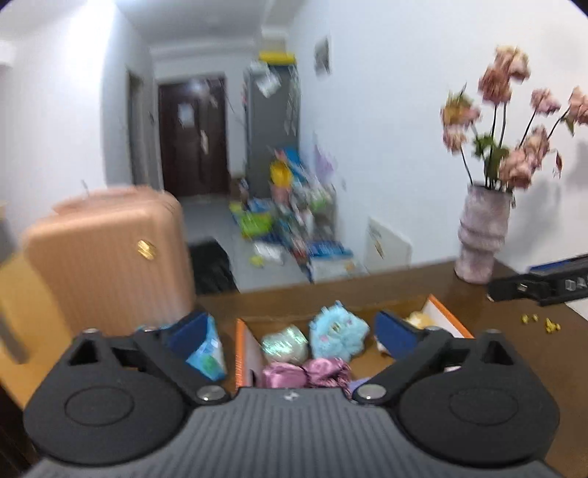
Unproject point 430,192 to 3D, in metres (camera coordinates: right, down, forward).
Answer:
(0.582, -0.226, 1.048)

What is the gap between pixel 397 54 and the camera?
1024 millimetres

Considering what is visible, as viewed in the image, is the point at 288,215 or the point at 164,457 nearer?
the point at 164,457

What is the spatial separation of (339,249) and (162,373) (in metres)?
1.92

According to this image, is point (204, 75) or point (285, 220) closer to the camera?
point (285, 220)

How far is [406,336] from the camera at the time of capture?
0.11 meters

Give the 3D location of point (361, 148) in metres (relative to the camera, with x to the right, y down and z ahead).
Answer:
(0.419, -0.597, 1.588)

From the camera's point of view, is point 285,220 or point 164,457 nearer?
point 164,457

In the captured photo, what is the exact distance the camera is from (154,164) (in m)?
3.78

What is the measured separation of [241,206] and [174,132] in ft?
6.57

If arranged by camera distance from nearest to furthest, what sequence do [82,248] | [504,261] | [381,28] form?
[82,248] → [504,261] → [381,28]

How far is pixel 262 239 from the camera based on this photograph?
274.0 cm

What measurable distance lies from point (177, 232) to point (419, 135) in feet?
3.53

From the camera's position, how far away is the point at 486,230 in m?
0.53

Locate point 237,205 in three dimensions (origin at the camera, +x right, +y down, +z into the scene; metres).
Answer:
(-0.679, -0.490, 3.333)

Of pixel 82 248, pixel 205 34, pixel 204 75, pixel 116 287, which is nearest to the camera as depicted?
pixel 82 248

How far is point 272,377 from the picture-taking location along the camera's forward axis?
0.32 meters

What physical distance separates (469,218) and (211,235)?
275.5 cm

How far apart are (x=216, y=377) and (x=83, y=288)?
0.874 feet

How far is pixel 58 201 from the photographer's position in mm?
1937

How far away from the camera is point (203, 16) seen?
237.7 centimetres

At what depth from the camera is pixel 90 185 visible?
2.02 metres

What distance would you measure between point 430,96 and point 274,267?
1731 millimetres
